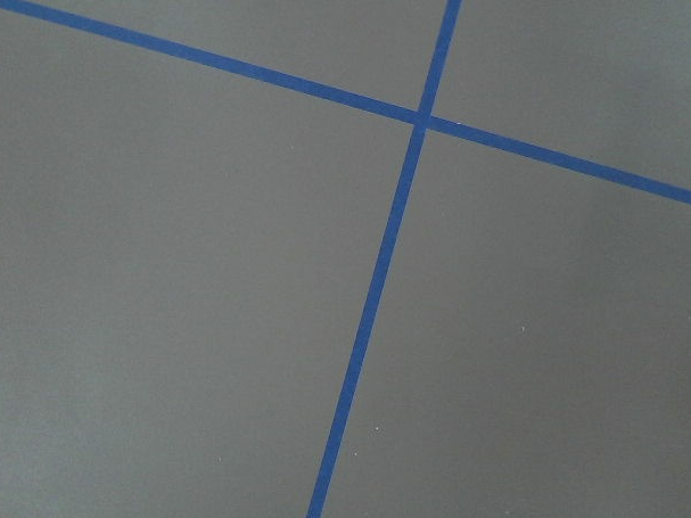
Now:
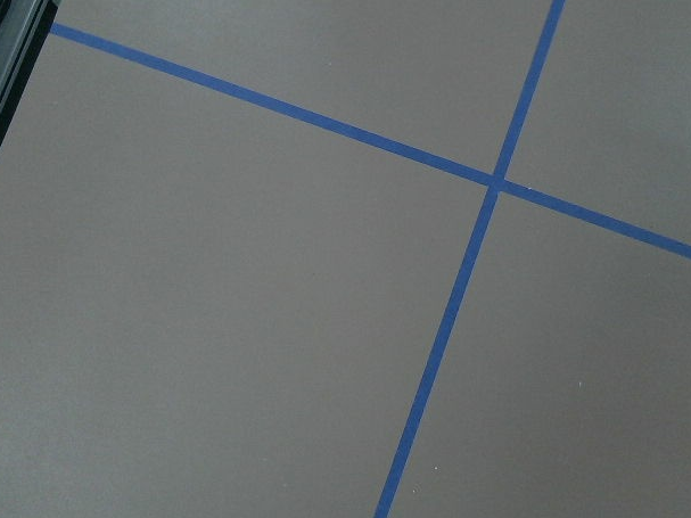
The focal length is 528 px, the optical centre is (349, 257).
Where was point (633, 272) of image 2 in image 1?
[574, 207]
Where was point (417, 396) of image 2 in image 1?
[351, 357]
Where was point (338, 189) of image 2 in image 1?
[249, 139]
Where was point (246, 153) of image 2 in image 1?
[142, 105]
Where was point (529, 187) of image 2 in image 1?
[458, 122]
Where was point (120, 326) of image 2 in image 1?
[21, 307]
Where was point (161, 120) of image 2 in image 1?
[43, 74]
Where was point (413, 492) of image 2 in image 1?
[354, 457]
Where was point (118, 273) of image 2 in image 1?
[13, 250]
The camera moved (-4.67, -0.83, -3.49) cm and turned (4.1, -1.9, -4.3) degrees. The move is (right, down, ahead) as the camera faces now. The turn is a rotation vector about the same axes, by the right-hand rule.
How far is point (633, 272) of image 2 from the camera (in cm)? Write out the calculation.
Same point in image 1: (574, 207)
Lens distortion: small
Corrected for the turn = (574, 207) rotated by (-4.1, 1.9, 4.3) degrees = (596, 262)
Disparity in x = 596 - 633 = -37 px
Pixels from centre = 596 - 349 = 247 px
Depth = (focal length * move right - pixels from centre * move ahead) / disparity = (528 * (-4.67) - 247 * (-3.49)) / (-37) = (-2465.76 - (-862.03)) / (-37) = -1603.73 / (-37) = 43.3 cm
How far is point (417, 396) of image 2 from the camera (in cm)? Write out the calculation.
Same point in image 1: (351, 357)
Lens distortion: small
Corrected for the turn = (351, 357) rotated by (-4.1, 1.9, 4.3) degrees = (360, 397)
Disparity in x = 360 - 417 = -57 px
Pixels from centre = 360 - 349 = 11 px
Depth = (focal length * move right - pixels from centre * move ahead) / disparity = (528 * (-4.67) - 11 * (-3.49)) / (-57) = (-2465.76 - (-38.39)) / (-57) = -2427.37 / (-57) = 42.6 cm
